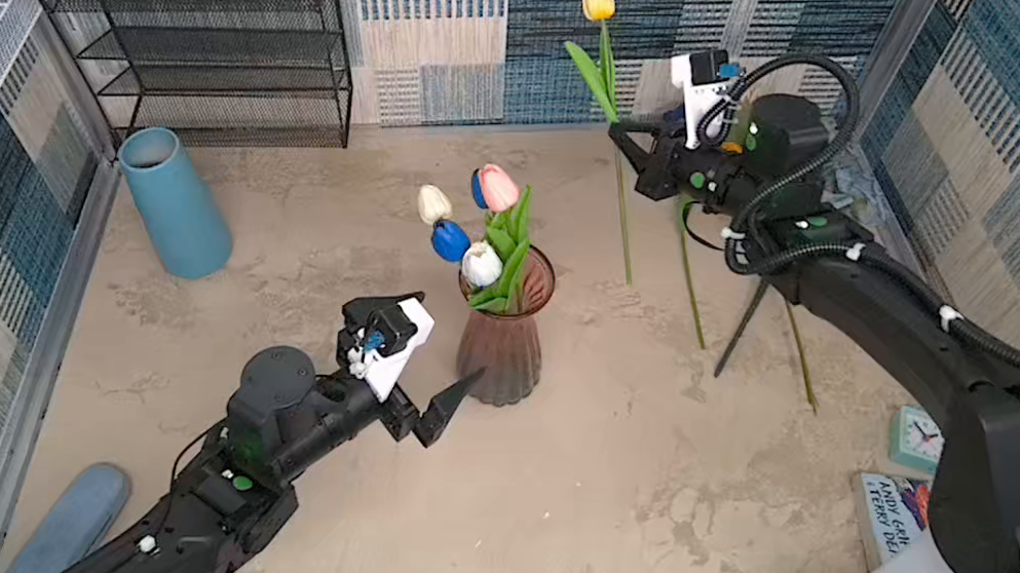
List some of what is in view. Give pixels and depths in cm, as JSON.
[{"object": "black wire shelf rack", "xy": [230, 30], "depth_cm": 113.2}]
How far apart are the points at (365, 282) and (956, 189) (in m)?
0.81
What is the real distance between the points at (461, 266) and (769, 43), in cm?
72.7
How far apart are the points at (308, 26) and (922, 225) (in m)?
0.93
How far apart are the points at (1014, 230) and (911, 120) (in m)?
0.25
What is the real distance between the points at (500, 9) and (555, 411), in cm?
56.3
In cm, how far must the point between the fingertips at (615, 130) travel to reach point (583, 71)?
8.0
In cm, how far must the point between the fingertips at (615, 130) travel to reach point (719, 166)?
14.2
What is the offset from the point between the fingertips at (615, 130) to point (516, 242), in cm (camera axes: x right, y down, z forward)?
-11.5, 12.0, -6.9
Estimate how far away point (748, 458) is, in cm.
90.0
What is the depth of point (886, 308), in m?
0.57
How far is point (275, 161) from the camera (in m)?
1.21
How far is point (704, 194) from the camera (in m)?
0.76
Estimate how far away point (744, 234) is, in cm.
68.4
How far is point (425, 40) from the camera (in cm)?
115.7
